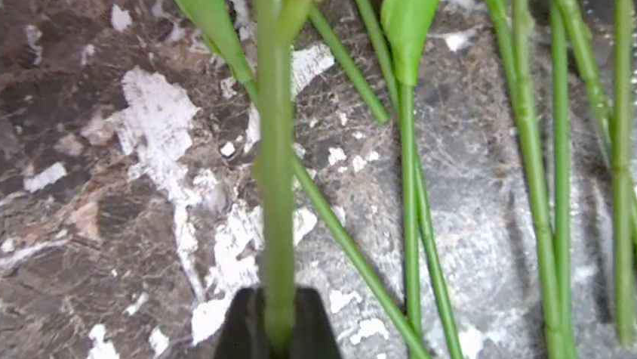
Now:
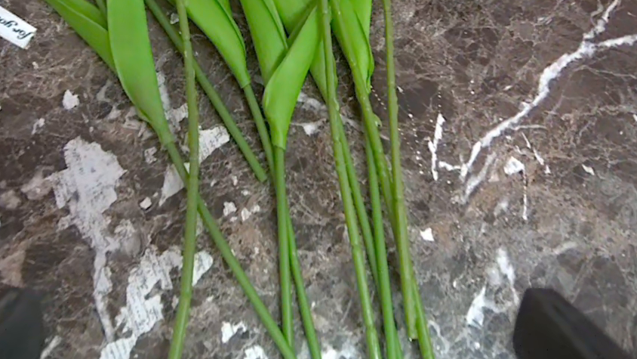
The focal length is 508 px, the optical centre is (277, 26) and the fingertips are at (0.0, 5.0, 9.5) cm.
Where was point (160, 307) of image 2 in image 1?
[255, 269]
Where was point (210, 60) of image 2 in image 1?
out of view
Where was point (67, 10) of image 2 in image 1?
out of view
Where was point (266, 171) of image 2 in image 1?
[386, 106]
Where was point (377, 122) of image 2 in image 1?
[573, 26]
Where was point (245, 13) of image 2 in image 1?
out of view
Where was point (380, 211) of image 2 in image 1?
[566, 159]
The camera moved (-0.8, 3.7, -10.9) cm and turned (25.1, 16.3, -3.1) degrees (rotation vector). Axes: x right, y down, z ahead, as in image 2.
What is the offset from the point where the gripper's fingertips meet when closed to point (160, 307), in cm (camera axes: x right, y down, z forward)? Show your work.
Match in image 1: (255, 269)
Lens distortion: small
Corrected for the turn = (255, 269) rotated by (-25.1, -16.3, 3.1) degrees = (27, 680)
Shift in y = 680 − 307 = 373 px
Pixels from centre = 680 − 26 = 654 px
Depth = (focal length × move down − pixels from centre × move ahead) / shift = (508 × 3.7 − 654 × (-10.9)) / 373 = (1879.6 − (-7128.6)) / 373 = 9008.2 / 373 = 24.2 cm
Right of the camera ≈ -5.6 cm
Down from the camera ≈ 12.6 cm
From the fingertips = (right, down, depth) − fingertips = (-5.6, 12.6, 24.2) − (0.0, 5.0, 9.5) = (-5.6, 7.6, 14.7) cm
Between the fingers? no
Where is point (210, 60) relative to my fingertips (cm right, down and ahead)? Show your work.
Match in image 1: out of view, so can't triangulate
Depth by eye ≈ 29.9 cm
Right of the camera = (x − centre x) × depth / focal length = (210 − 277) × 29.9 / 508 = -3.9 cm
Down from the camera = (y − centre y) × depth / focal length = (60 − 26) × 29.9 / 508 = 2.0 cm
From the fingertips = (right, down, depth) − fingertips = (-3.9, 2.0, 29.9) − (0.0, 5.0, 9.5) = (-3.9, -3.0, 20.4) cm
Between the fingers? no
